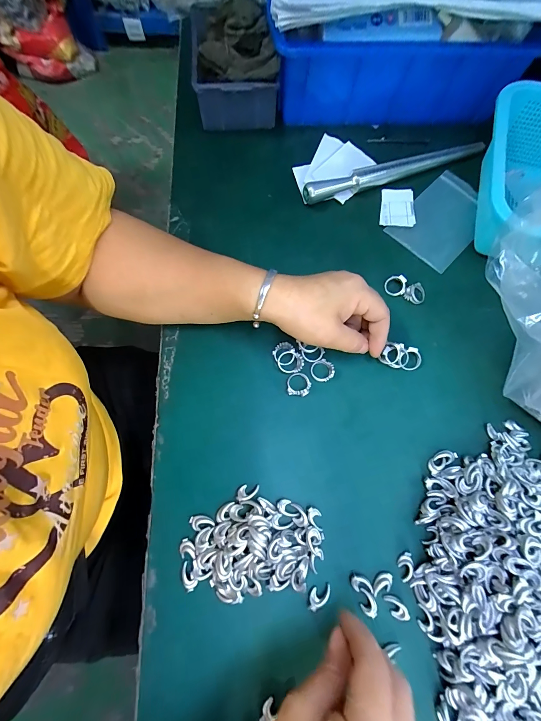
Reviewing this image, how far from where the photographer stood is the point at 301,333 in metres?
0.257

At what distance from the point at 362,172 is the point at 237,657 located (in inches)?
18.48

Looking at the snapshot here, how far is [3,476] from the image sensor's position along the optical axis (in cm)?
18.2

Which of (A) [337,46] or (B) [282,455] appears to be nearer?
(B) [282,455]

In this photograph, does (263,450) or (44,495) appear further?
(263,450)

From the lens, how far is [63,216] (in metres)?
0.212

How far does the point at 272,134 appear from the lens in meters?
0.385

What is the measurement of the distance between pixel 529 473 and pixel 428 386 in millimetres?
103

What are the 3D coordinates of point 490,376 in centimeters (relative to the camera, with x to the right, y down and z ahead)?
(21.9, 1.6, 30.6)

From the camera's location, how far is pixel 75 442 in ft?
0.763

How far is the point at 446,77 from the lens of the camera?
0.329 metres

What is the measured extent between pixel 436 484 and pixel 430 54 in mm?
425

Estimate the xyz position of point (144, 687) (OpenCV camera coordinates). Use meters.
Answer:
(-0.094, 0.243, 0.227)

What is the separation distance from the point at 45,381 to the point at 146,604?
0.188m

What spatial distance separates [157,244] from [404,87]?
0.323m

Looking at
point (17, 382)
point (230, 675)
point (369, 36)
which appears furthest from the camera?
point (369, 36)

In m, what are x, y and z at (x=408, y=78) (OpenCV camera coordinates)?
(0.148, -0.303, 0.329)

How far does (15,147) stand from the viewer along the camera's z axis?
6.65 inches

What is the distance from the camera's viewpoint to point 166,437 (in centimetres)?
28.0

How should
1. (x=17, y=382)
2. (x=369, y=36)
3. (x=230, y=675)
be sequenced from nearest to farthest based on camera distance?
(x=17, y=382) → (x=230, y=675) → (x=369, y=36)

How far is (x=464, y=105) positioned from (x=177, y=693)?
2.046 ft

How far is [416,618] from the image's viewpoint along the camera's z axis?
0.240 meters

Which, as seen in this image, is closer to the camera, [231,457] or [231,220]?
[231,457]
